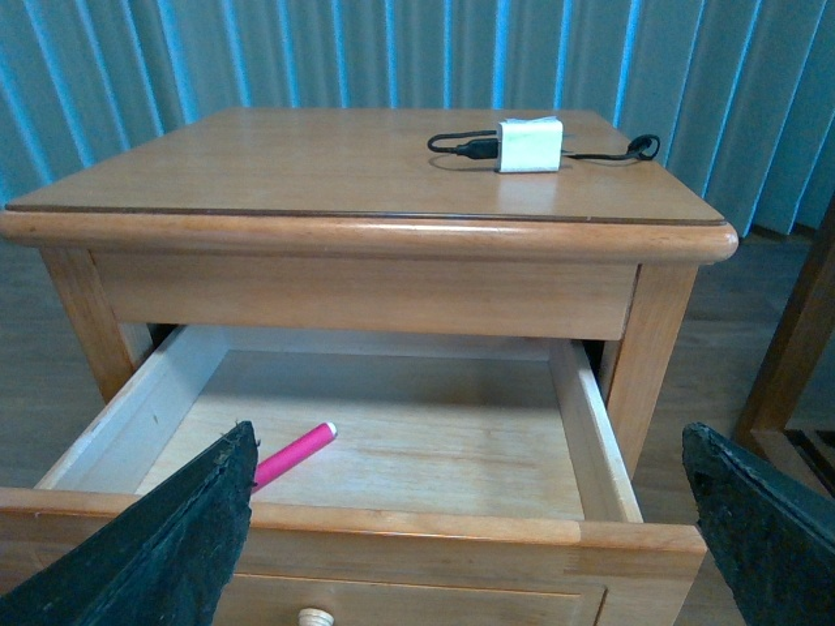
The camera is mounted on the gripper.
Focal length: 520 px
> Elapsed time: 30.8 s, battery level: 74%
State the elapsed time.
The elapsed time is 30.8 s.
> Is the gripper going to be short of the white charger block at (529, 145) even after moving 800 millimetres in the direction it points? (Y/N)
N
> Report the pink marker at (294, 454)'s offset above or below the gripper's aim line in the tool frame. Measure in millimeters.
down: 230 millimetres
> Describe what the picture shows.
A wooden piece of furniture has an open drawer holding a pink marker-like stick, with a small white block and black cable on top.
> With depth held fixed, what translation aligns the gripper with the open drawer at (594, 445) (millimeters)?
right: 112 millimetres / down: 183 millimetres
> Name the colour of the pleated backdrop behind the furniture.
Blue
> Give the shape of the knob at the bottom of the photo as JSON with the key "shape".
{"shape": "round"}
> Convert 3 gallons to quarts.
3 gallons is 12 quarts.
> How far is the white charger block at (529, 145) laterally from where the fingertips are (millimeters)?
right: 76 millimetres
